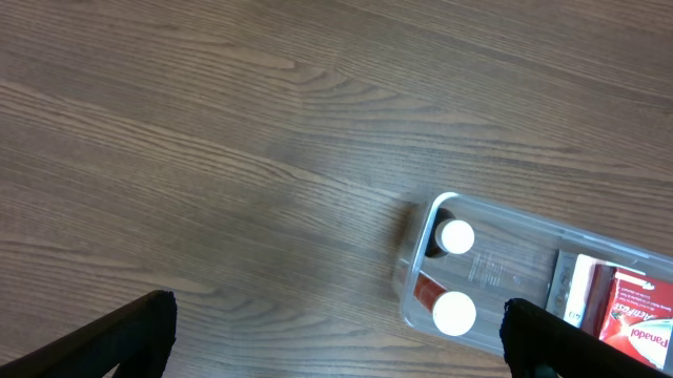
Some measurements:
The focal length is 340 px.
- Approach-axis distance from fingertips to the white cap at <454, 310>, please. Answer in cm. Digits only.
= 12.6
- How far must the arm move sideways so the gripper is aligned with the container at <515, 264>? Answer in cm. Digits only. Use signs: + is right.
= 21.8
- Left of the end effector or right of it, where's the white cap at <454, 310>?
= right
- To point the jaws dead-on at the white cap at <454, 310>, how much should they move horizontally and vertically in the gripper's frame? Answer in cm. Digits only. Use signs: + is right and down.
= 9.2, 12.9
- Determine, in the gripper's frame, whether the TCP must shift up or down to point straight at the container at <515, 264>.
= down
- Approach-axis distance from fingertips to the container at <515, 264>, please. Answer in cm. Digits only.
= 26.3
